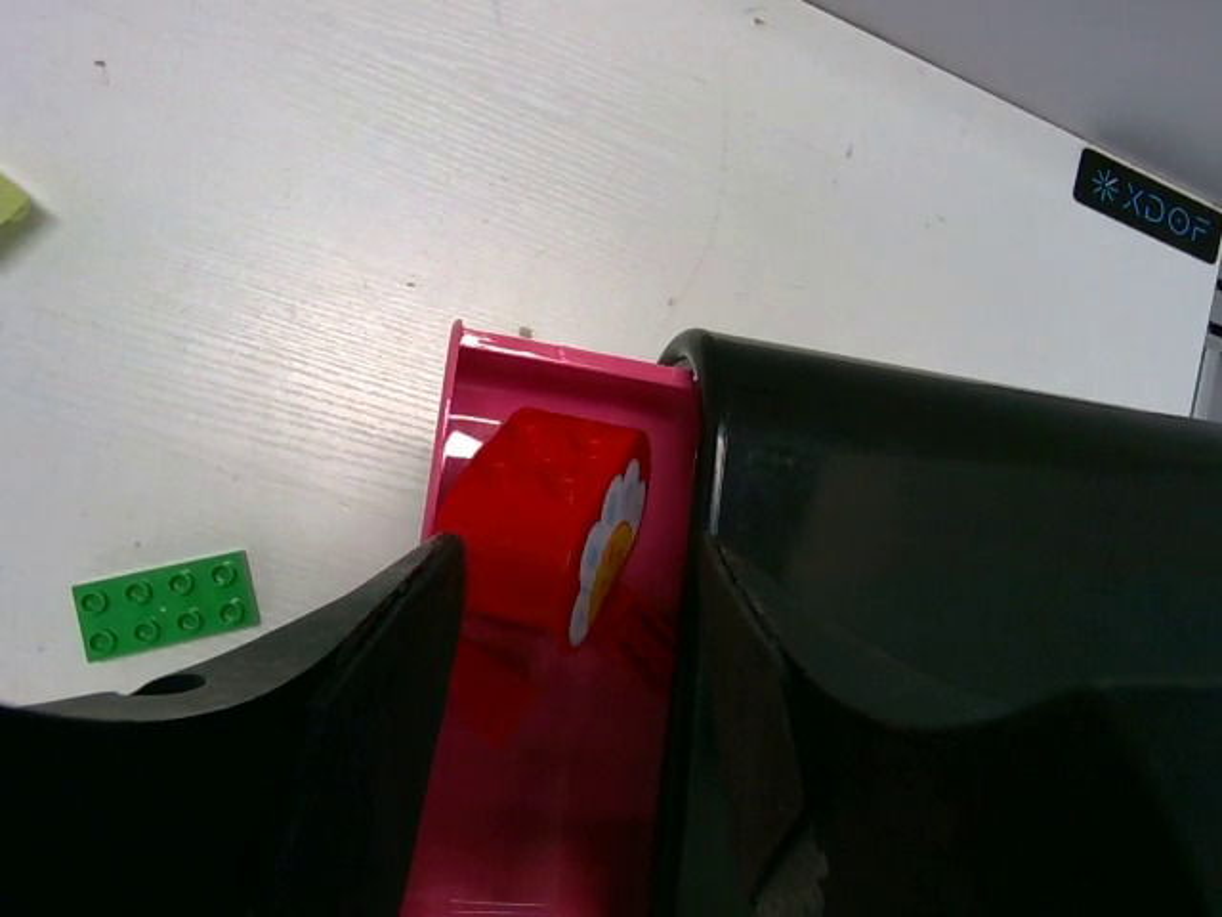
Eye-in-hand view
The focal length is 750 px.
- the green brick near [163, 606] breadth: 0.031 metres
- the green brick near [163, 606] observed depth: 0.302 metres
